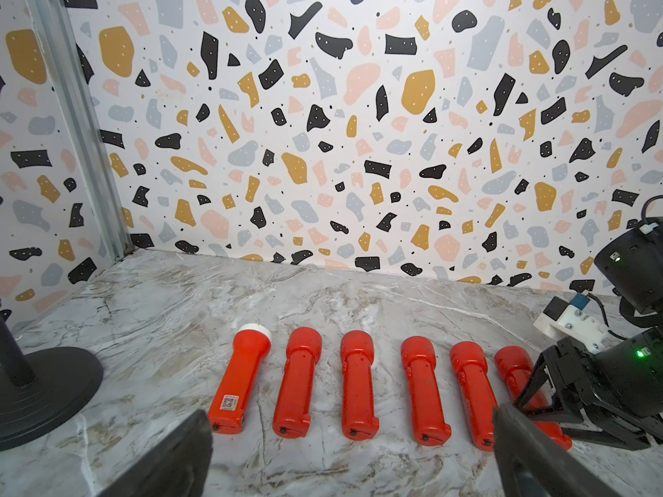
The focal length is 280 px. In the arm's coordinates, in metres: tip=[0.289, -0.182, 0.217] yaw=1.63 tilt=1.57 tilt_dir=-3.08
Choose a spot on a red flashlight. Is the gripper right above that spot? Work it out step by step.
Red flashlight: pixel (253, 338)
Spot straight below the gripper: below the picture
Gap right in the picture ≈ -0.098 m
Gap up in the picture ≈ 0.209 m
Picture right, in the arm's axes = (cos(yaw), sin(yaw)) = (cos(1.63), sin(1.63)) = (-0.059, 0.998)
Picture up, in the arm's axes = (-sin(yaw), cos(yaw)) = (-0.998, -0.059)
Move = gap right × picture right + gap up × picture up = -0.098 × (-0.059, 0.998) + 0.209 × (-0.998, -0.059) = (-0.203, -0.110) m
Goal = tip + move = (0.289, -0.182) + (-0.203, -0.110) = (0.086, -0.292) m
Length of the move = √((-0.203)² + (-0.110)²) = 0.231 m
Lined up (within 0.02 m)? 0.231 ≥ 0.02, so no
